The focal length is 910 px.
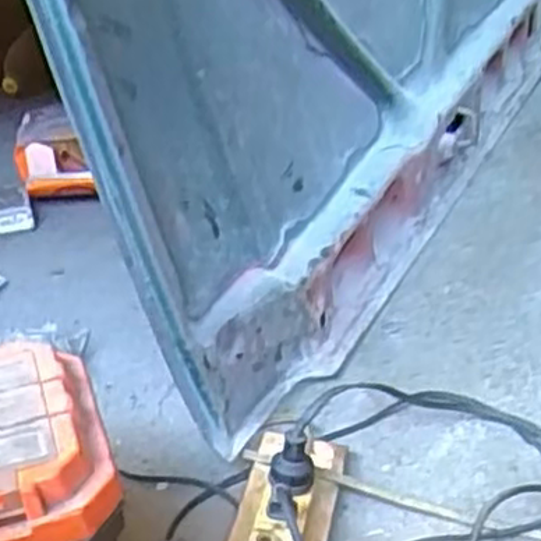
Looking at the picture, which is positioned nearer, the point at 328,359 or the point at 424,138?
the point at 328,359

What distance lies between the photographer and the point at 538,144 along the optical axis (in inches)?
54.47

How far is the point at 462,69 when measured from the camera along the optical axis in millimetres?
1352

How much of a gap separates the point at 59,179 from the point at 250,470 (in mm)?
633

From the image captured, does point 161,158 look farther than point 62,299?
No

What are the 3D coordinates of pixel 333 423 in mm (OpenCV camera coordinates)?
(63, 152, 901)

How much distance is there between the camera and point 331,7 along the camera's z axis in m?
1.056

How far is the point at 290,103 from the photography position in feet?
3.206

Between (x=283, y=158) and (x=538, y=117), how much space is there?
0.634 meters

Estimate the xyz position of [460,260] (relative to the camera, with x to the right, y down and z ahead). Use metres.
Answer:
(0.233, -0.011, 1.146)

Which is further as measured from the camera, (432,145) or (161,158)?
(432,145)

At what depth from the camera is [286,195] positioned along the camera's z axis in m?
0.962

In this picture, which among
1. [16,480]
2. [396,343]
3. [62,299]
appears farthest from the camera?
[62,299]

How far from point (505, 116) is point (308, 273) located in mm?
642

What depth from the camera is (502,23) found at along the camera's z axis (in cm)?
147.7

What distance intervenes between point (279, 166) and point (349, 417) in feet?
0.872

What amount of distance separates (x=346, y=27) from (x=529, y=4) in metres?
0.606

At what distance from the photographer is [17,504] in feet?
1.876

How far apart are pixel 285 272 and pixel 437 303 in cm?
24.8

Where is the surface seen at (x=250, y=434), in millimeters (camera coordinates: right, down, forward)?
(-19, 158, 870)

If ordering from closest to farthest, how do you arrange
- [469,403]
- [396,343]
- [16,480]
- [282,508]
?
[16,480] < [282,508] < [469,403] < [396,343]

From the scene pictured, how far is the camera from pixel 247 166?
2.950 feet

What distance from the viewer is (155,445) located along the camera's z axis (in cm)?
89.6
